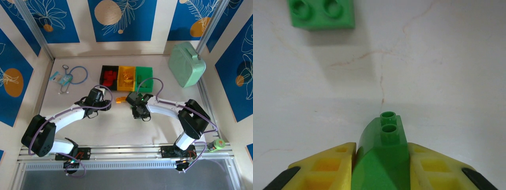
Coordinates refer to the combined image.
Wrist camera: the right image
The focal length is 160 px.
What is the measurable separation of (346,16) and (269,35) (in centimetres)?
6.0

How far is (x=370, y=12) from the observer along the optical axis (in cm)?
9.7

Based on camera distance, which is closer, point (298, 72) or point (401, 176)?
point (401, 176)

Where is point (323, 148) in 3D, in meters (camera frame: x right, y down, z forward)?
(-0.045, 0.043, 0.126)

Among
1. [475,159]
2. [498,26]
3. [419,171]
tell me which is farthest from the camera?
[475,159]

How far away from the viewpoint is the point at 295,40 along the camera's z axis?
0.10 meters

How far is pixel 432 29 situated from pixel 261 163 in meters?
0.17

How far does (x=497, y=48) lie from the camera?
0.10m

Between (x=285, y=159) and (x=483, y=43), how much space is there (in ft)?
0.57

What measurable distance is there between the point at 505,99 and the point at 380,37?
0.328ft

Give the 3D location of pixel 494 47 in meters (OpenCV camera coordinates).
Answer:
(0.076, -0.031, 0.101)

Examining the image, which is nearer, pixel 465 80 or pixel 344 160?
pixel 344 160

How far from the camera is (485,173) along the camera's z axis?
13.0 cm

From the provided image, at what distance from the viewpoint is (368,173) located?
0.07 metres

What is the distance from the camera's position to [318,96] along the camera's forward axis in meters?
0.11

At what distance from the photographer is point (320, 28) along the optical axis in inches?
3.50

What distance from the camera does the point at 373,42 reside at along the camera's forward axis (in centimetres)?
10.2
